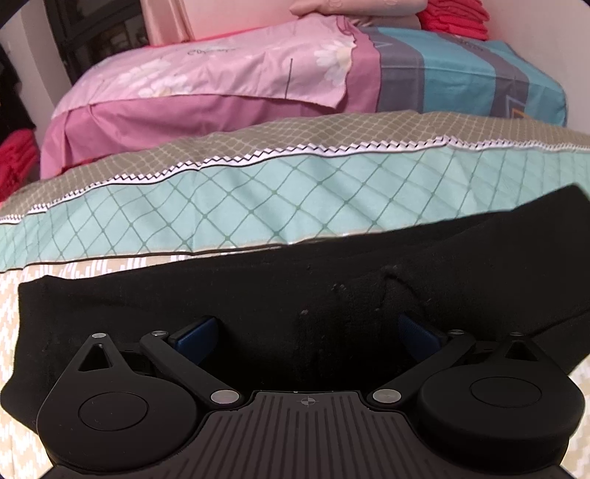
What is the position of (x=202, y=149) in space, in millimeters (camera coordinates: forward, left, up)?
(247, 102, 100)

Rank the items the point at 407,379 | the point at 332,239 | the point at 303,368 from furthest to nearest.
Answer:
the point at 332,239 → the point at 303,368 → the point at 407,379

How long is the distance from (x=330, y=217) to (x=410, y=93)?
0.609 meters

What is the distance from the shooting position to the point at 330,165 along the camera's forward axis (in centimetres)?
22.0

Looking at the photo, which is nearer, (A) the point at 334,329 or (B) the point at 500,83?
(A) the point at 334,329

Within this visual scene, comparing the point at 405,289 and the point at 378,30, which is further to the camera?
the point at 378,30

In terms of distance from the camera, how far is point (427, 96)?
59.6cm

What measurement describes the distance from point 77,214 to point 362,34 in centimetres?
81.7

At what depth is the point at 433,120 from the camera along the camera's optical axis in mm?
263

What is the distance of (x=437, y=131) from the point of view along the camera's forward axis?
240 millimetres

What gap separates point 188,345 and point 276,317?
53mm

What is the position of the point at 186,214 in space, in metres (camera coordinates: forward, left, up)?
(0.204, 0.095, 0.028)

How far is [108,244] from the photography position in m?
0.193

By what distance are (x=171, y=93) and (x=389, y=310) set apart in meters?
0.689

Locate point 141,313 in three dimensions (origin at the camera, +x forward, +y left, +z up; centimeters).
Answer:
(15.3, 10.7, -4.1)

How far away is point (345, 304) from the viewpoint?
0.468ft

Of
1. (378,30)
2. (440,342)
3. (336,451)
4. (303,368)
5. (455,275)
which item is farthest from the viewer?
(378,30)

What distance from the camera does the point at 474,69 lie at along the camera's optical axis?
21.11 inches

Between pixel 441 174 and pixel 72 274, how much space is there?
1.097 ft

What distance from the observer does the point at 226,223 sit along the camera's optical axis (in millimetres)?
197

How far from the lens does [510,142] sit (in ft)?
0.753

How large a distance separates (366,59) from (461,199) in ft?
1.775

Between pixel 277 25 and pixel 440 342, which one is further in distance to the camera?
pixel 277 25
